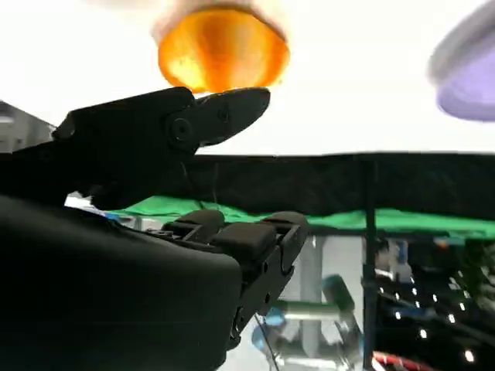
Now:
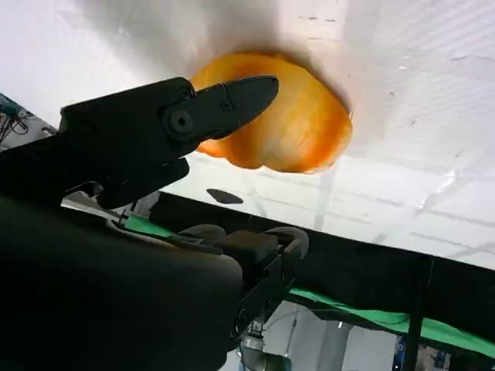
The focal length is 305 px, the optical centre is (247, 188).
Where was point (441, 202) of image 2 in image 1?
[364, 100]
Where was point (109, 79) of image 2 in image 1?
[85, 50]
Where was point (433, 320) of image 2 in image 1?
[383, 209]
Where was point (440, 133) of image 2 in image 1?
[348, 44]
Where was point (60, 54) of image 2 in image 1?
[37, 35]
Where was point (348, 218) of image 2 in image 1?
[300, 135]
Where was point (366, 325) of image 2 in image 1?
[333, 231]
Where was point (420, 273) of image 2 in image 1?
[367, 175]
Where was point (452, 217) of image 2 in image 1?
[375, 111]
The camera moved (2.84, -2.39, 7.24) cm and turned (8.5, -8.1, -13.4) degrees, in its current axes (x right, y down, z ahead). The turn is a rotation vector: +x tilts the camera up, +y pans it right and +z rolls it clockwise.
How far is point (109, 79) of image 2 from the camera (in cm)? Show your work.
Same point in image 1: (85, 50)
Lens distortion: small
Corrected for the turn = (85, 50) rotated by (-8.5, 8.1, 13.4) degrees = (171, 82)
Parallax in x = 171 - 109 = 62 px
Pixels from centre = 171 - 247 = -76 px
Depth = (focal length · move right - pixels from centre · move ahead) / parallax = (305 · 2.84 - (-76) · 7.24) / 62 = (866.2 - (-550.24)) / 62 = 1416.44 / 62 = 22.8 cm
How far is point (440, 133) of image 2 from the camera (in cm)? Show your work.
Same point in image 1: (348, 44)
Lens distortion: small
Corrected for the turn = (348, 44) rotated by (-8.5, 8.1, 13.4) degrees = (418, 120)
Parallax in x = 418 - 440 = -22 px
Pixels from centre = 418 - 247 = 171 px
Depth = (focal length · move right - pixels from centre · move ahead) / parallax = (305 · 2.84 - 171 · 7.24) / (-22) = (866.2 - 1238.04) / (-22) = -371.84 / (-22) = 16.9 cm
